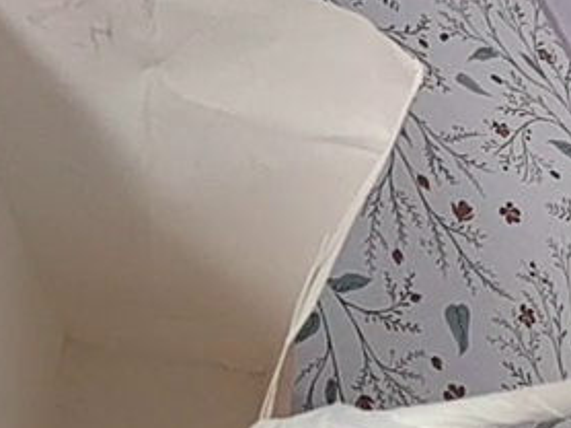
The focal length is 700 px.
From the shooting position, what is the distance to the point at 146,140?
0.178 metres

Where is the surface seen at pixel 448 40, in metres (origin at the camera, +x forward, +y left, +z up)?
(0.537, -0.130, 0.138)

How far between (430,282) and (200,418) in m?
0.172

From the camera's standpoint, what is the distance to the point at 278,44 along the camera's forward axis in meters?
0.141

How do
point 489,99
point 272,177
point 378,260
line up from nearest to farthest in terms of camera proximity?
point 272,177 → point 378,260 → point 489,99

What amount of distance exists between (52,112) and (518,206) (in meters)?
0.381

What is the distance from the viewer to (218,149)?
0.578 ft

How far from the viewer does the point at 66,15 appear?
144mm

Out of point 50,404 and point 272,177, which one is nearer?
point 272,177

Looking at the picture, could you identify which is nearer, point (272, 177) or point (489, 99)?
point (272, 177)

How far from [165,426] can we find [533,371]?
23.7 centimetres

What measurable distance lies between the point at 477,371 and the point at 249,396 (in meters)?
0.150

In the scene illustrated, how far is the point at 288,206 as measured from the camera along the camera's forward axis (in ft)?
0.635

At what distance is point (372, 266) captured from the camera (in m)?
0.423

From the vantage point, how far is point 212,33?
0.144m

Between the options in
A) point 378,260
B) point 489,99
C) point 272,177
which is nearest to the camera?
point 272,177

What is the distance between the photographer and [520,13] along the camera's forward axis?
583mm

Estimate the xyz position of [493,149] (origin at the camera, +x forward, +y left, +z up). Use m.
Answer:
(0.496, -0.152, 0.049)

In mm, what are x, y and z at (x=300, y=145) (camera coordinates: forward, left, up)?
(165, -4, 16)

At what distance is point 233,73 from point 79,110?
0.145 ft

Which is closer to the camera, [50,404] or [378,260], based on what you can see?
[50,404]

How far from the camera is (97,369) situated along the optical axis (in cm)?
33.2

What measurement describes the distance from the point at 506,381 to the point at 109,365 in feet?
0.793
